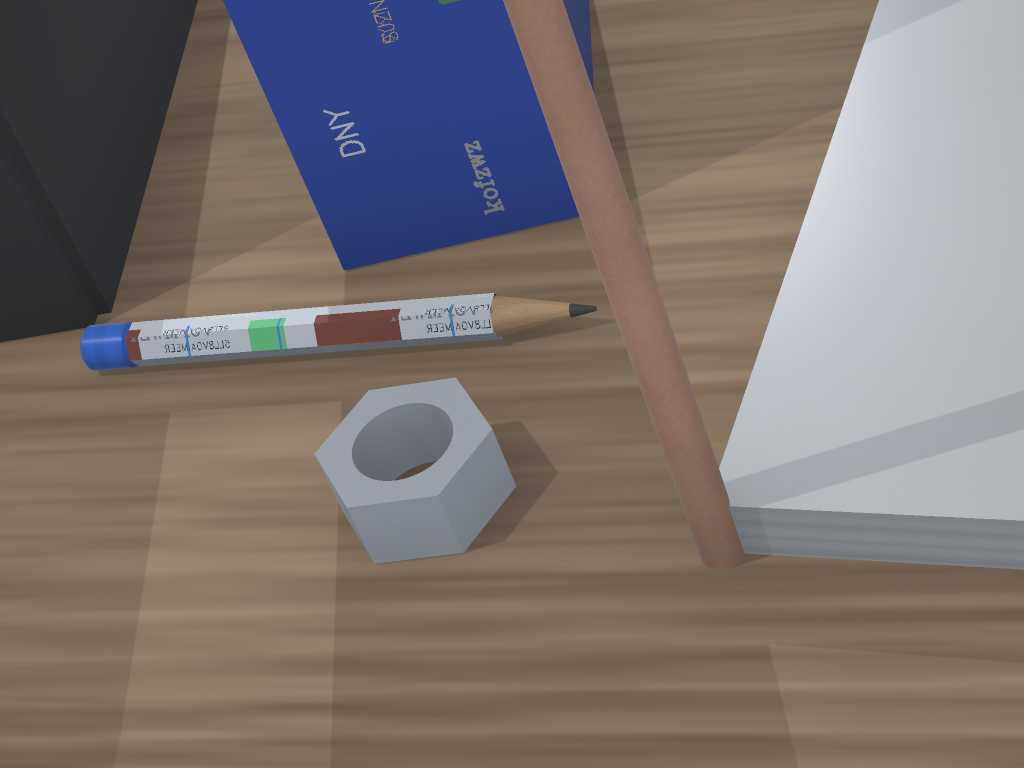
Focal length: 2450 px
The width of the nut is 0.033 meters.
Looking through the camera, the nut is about 0.495 meters away.
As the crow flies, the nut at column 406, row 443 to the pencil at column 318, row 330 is 0.044 meters.
